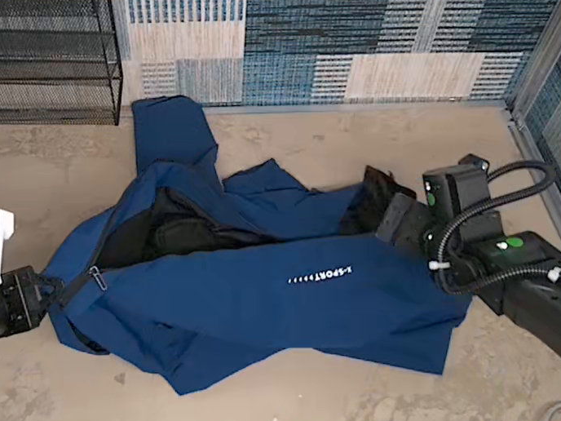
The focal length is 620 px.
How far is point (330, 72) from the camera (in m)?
1.210
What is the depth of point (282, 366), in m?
0.902
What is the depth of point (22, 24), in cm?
110.7
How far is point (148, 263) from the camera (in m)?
0.814
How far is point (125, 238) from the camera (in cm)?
90.1
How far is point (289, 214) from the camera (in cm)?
98.8
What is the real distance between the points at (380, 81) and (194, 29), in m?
0.391
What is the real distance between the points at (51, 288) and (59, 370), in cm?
22.5
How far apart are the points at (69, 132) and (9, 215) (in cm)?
50.9
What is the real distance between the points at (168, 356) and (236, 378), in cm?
10.7
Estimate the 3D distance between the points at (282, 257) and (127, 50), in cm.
49.5
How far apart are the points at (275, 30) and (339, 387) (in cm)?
62.1
